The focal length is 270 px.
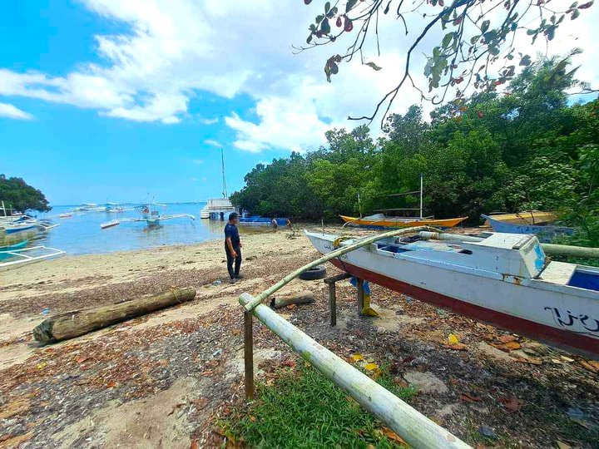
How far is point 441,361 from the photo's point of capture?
11.4 ft

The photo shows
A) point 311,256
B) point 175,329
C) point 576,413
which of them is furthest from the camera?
point 311,256

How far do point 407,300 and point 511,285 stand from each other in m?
3.07

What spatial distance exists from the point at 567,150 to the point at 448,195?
28.2 ft

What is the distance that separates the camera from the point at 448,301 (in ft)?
11.0

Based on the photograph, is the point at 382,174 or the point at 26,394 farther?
the point at 382,174

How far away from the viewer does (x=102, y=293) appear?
8.03 metres

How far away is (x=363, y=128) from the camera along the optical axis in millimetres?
2701

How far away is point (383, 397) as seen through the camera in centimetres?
132

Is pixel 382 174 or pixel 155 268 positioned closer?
pixel 155 268

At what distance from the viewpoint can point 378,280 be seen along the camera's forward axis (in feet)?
14.1

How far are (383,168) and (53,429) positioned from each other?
84.9 feet

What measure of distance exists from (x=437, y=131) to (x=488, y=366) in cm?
2743

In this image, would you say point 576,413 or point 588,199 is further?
point 588,199

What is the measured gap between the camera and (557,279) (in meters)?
2.57

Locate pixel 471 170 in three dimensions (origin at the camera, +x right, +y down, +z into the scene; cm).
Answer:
(1268, -402, 1973)

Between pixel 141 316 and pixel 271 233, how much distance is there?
20160 mm

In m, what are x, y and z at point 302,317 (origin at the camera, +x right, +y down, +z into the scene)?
(0.05, 1.75, 5.05)

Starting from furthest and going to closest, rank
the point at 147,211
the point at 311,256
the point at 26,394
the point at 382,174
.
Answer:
the point at 147,211 → the point at 382,174 → the point at 311,256 → the point at 26,394

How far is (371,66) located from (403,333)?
12.6 feet

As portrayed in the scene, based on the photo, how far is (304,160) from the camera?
44906 mm

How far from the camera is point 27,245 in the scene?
985 inches

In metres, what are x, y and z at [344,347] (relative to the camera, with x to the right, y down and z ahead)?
(0.65, 1.79, 3.90)
